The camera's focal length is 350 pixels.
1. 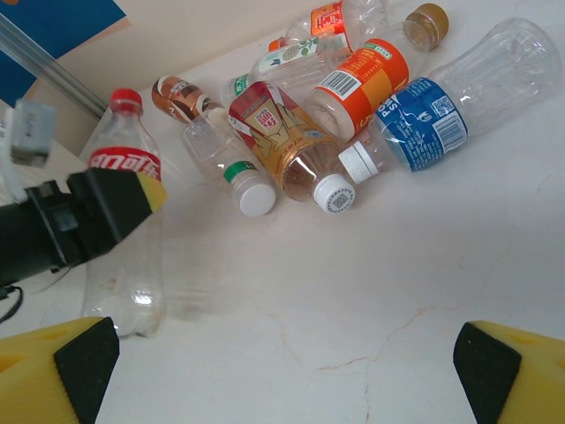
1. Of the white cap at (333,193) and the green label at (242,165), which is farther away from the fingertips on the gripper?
the green label
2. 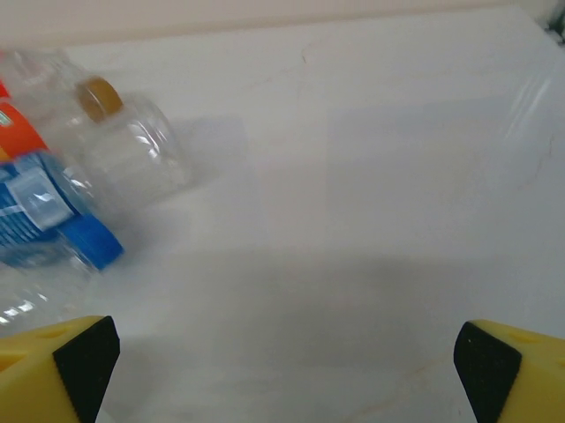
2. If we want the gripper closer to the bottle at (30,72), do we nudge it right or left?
left
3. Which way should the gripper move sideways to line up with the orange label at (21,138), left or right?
left
